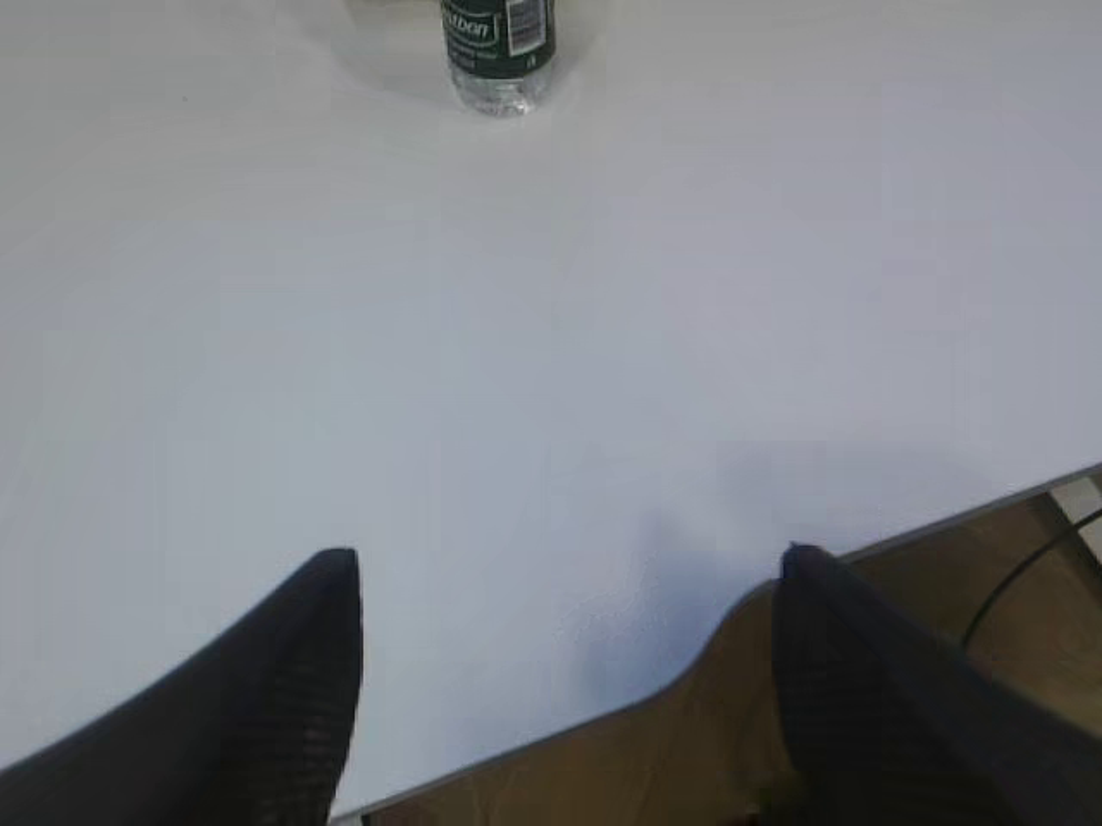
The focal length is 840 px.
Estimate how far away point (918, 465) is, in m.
0.35
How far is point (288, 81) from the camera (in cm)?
48.9
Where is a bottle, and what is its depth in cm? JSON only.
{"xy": [500, 42], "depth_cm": 42.6}
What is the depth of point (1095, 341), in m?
0.38
